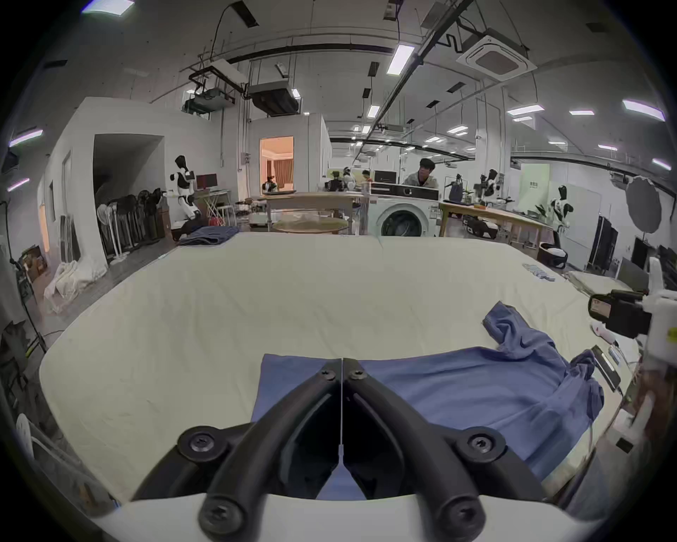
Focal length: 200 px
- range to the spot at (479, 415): 0.20 metres
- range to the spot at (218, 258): 0.66 metres
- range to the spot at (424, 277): 0.60 metres
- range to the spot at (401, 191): 1.42 metres
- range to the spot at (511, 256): 0.84 metres
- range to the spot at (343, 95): 6.41 metres
